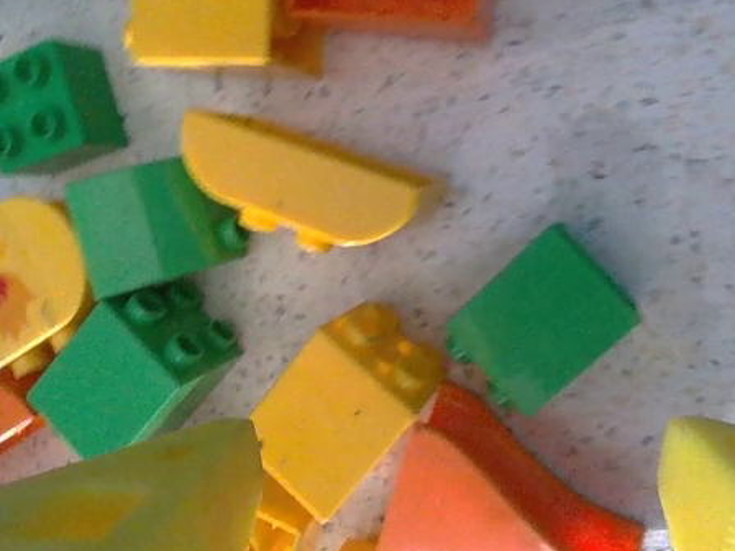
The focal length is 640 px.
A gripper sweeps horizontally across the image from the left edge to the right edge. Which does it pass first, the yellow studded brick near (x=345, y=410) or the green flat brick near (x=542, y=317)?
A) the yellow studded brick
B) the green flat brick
A) the yellow studded brick
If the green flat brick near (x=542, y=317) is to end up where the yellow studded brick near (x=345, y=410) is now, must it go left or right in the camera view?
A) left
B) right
A) left
